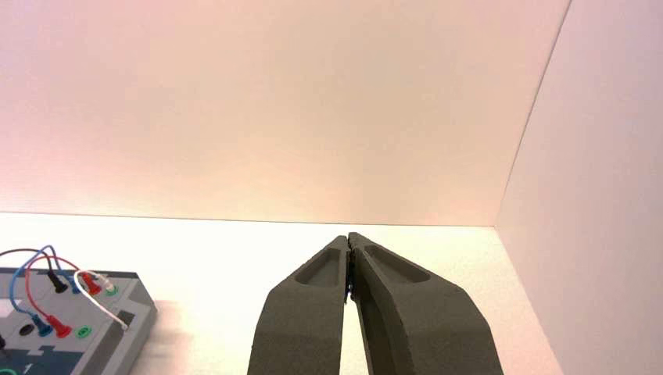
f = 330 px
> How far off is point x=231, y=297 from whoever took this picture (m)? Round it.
Around 0.51 metres
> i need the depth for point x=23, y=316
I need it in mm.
Around 397 millimetres
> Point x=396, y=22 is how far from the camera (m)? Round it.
Around 0.44 metres
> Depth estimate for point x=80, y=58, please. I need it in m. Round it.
Around 0.49 metres
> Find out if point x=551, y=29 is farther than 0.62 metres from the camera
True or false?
False
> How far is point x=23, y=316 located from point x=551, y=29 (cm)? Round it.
Around 76 centimetres
